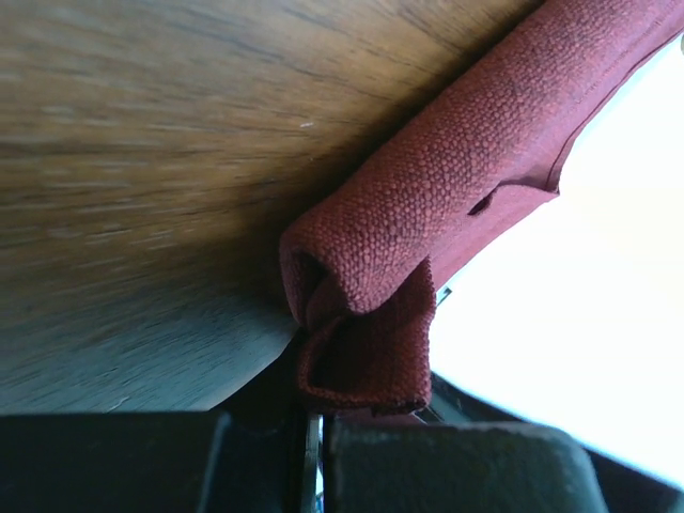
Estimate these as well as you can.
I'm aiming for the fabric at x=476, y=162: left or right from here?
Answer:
Right
